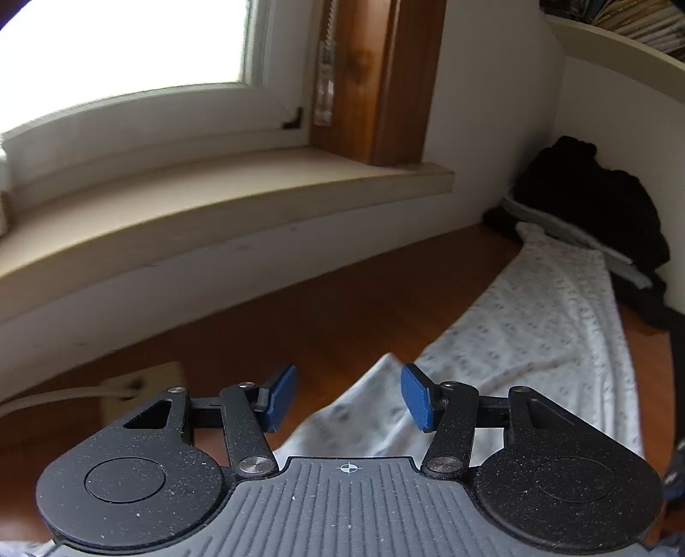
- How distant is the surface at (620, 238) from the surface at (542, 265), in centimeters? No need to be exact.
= 21
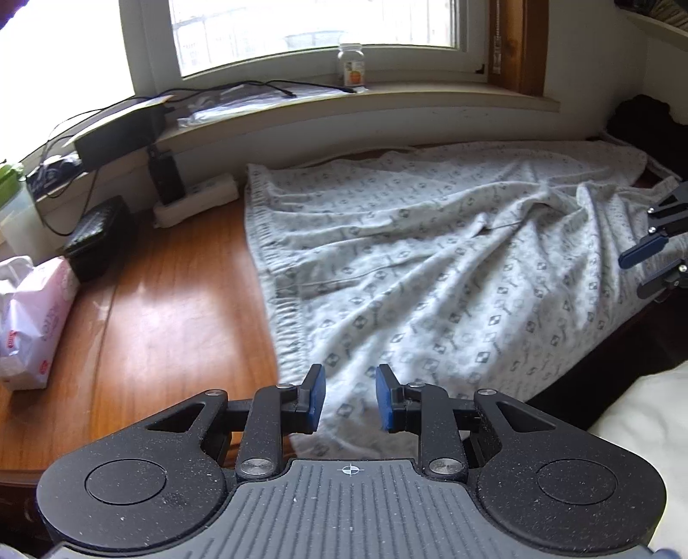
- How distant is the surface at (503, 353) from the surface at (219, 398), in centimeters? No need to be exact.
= 21
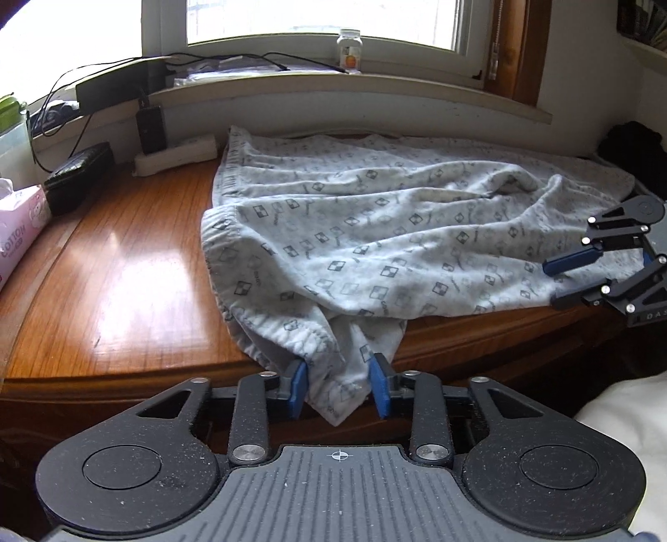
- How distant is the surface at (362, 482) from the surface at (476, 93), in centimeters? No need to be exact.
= 63
